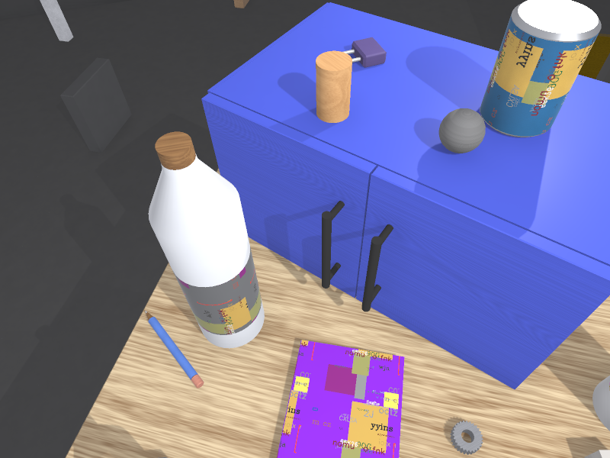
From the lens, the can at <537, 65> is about 0.392 metres away.
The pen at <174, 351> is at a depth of 0.573 metres.
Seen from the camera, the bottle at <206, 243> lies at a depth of 0.409 metres.
